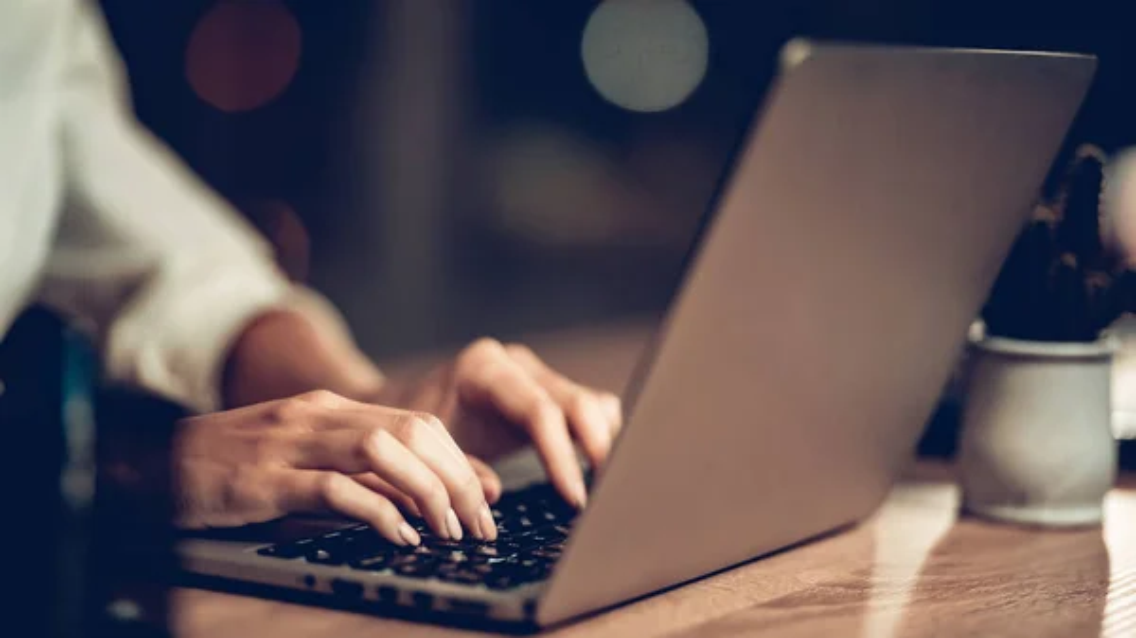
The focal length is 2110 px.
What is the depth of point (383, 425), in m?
0.916
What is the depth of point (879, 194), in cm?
84.3
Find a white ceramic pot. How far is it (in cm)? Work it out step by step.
Pixel: (1038, 432)
Opposite edges: (1034, 523), (1042, 343)
Size in pixels = √((1042 - 1034)² + (523 - 343)²) = 180 px
Actual size ≈ 8.8 cm
Distance from the camera = focal length · actual size / size in pixels = 2110 · 8.8 / 180 = 103.2 cm
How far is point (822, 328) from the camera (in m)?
0.862
